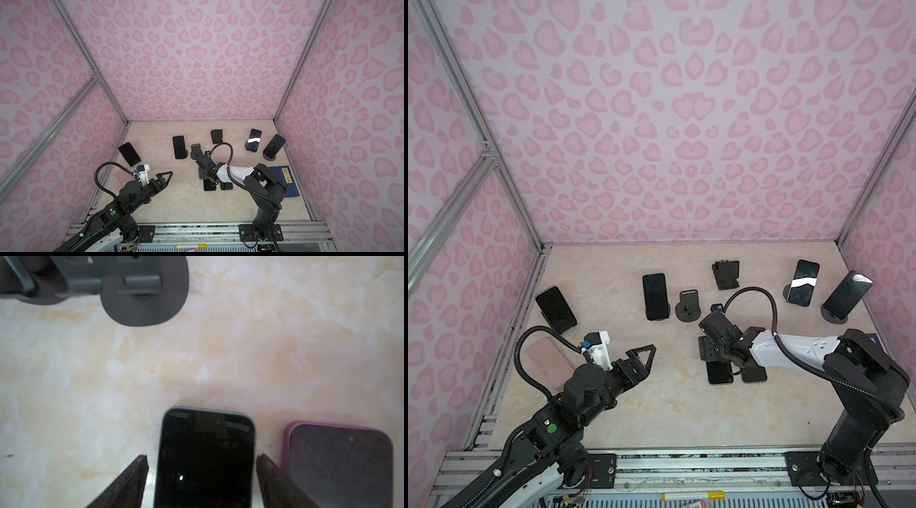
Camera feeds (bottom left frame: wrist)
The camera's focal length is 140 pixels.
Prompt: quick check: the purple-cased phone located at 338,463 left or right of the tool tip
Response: right

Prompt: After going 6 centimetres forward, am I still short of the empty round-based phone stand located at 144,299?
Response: yes

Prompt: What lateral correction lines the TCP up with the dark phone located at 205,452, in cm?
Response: right: 0.4 centimetres

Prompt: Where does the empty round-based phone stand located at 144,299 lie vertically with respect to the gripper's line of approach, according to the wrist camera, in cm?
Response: up: 9.3 centimetres

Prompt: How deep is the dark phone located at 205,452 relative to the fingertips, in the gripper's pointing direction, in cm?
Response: 1.0 centimetres

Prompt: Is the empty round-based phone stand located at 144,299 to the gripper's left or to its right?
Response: left

